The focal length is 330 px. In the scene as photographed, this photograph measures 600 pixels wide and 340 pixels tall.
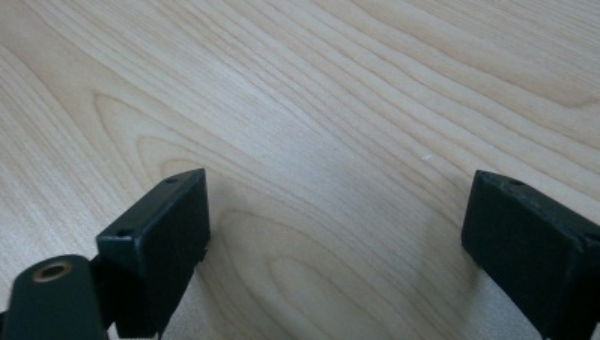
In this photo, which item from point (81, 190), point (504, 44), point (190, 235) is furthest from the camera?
point (504, 44)

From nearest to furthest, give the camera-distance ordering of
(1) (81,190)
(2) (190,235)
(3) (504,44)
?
1. (2) (190,235)
2. (1) (81,190)
3. (3) (504,44)

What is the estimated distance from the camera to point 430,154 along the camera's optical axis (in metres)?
0.116

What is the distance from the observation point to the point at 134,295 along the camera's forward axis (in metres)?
0.063

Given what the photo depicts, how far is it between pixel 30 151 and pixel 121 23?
0.072 metres

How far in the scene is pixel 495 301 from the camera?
93 millimetres

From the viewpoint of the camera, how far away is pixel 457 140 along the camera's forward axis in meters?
0.119

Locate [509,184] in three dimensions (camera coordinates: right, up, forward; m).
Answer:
(0.051, -0.004, 0.079)

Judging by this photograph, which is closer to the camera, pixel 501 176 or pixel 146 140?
pixel 501 176

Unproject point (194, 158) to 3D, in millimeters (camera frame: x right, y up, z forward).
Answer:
(-38, 4, 117)

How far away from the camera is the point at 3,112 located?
128 millimetres

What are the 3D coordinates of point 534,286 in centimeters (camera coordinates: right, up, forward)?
(4.8, -2.4, 6.6)

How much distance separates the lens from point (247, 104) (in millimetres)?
128

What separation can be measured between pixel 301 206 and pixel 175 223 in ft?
0.147

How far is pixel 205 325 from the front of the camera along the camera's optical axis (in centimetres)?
9.1

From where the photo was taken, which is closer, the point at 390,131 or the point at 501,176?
the point at 501,176

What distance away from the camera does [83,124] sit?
0.409 ft

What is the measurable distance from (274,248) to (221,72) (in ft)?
0.256

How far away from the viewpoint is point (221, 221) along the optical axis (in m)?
0.106

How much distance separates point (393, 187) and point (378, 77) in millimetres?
50

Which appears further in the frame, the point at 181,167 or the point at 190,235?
the point at 181,167

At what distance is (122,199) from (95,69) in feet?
0.215

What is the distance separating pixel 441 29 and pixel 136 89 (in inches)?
5.33
